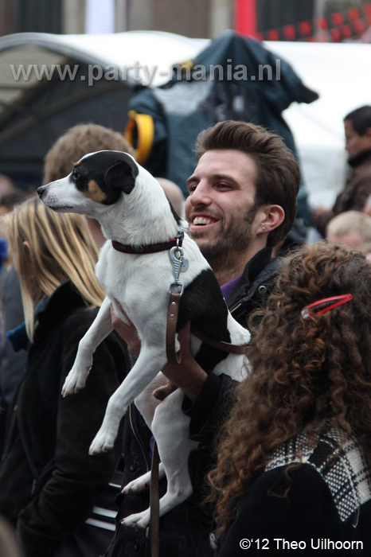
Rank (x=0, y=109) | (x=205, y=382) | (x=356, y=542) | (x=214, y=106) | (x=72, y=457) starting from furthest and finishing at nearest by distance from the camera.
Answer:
(x=0, y=109)
(x=214, y=106)
(x=72, y=457)
(x=205, y=382)
(x=356, y=542)

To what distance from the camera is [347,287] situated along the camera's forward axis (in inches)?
154

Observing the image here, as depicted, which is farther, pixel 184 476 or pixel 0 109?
pixel 0 109

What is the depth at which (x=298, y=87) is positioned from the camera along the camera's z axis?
1271 centimetres

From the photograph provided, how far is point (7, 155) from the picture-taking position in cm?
2380

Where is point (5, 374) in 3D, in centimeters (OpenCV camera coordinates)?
(-99, 53, 821)

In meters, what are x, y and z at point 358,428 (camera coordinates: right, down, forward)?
(0.44, 0.38, 3.74)

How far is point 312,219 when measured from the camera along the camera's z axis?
1364 centimetres

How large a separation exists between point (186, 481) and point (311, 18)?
32079mm

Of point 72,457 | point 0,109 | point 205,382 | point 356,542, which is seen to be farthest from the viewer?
point 0,109

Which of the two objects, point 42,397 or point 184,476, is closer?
point 184,476

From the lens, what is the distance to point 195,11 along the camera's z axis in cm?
3950

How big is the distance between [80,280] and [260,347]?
6.67ft

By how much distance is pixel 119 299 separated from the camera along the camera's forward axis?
4602 millimetres

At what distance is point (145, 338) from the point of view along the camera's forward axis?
4527 mm

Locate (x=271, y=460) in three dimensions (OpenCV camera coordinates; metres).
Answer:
(0.21, 0.45, 3.71)

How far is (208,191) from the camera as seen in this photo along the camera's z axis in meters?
5.53

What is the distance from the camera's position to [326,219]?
1245cm

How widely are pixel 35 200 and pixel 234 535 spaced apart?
2.96 metres

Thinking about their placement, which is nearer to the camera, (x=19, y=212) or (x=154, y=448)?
(x=154, y=448)

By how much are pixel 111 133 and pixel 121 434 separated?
210cm

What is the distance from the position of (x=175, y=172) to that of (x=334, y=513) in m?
8.56

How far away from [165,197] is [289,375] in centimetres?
114
